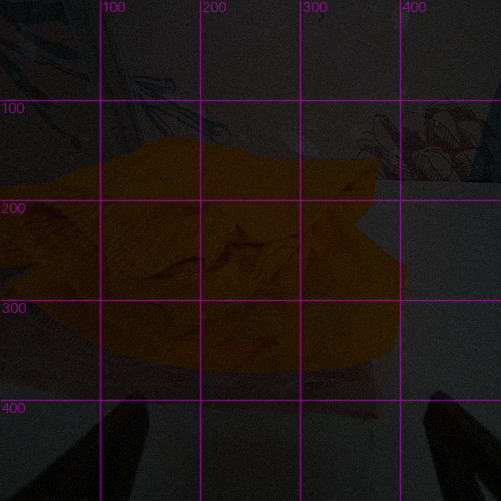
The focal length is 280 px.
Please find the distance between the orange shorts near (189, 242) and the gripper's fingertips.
Around 13.8 cm.
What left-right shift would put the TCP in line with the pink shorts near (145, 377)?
Left: 10.1 cm.
